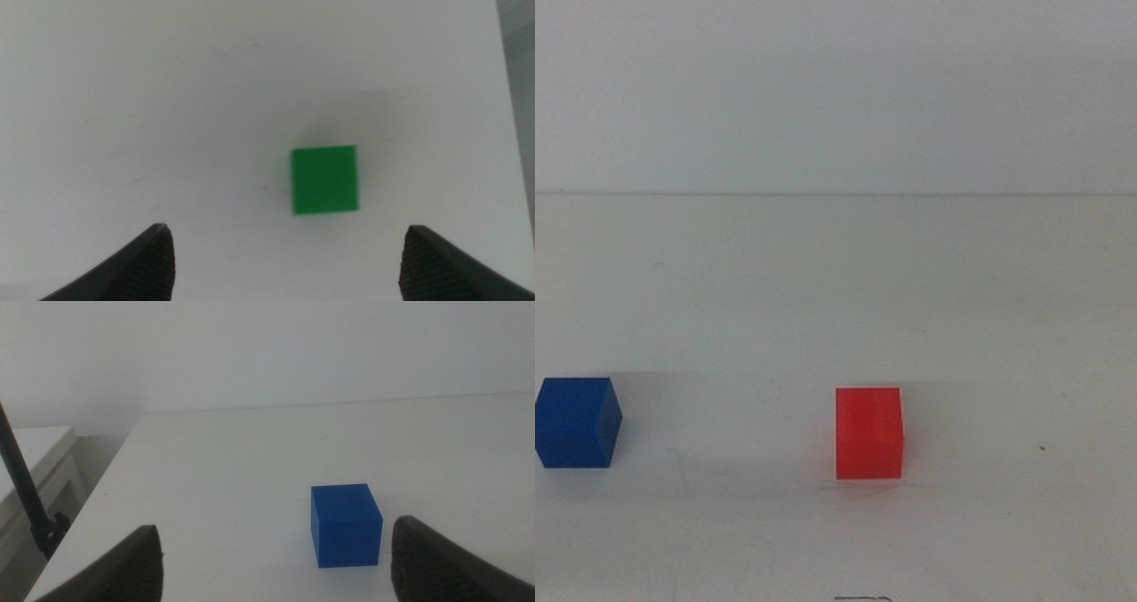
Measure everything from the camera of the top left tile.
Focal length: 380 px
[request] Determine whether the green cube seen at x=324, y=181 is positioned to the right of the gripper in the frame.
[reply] Yes
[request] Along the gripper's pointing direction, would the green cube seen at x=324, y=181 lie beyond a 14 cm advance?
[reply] Yes
